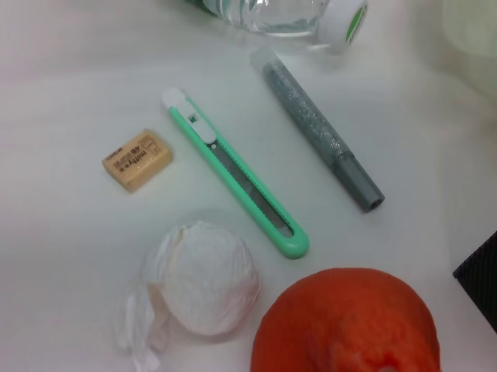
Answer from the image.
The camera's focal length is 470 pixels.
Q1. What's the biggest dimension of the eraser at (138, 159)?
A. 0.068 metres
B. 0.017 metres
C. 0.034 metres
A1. C

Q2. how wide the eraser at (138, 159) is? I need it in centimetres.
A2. 2.3 centimetres.

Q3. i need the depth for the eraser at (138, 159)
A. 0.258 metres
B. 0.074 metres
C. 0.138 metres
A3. A

